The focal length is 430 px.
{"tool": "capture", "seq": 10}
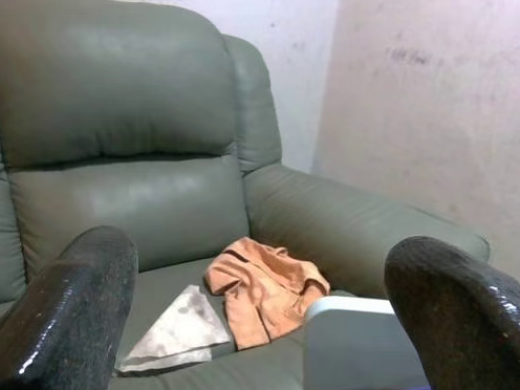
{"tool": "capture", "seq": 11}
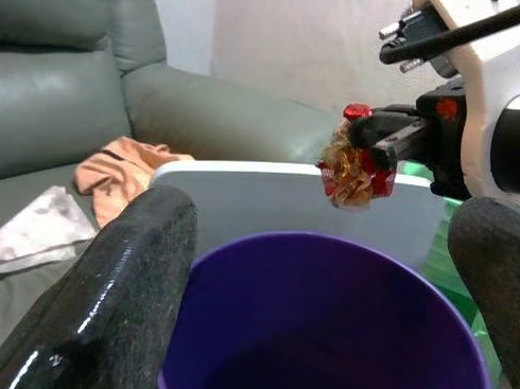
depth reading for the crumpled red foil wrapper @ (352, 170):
27 cm
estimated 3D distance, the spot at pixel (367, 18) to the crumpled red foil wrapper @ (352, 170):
98 cm
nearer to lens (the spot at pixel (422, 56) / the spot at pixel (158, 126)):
the spot at pixel (422, 56)
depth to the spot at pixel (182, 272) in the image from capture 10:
92 cm
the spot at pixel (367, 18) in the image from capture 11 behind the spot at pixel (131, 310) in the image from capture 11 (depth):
104 cm
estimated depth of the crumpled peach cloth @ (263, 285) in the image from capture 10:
85 cm
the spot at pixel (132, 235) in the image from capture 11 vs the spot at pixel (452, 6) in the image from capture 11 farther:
the spot at pixel (452, 6) in the image from capture 11
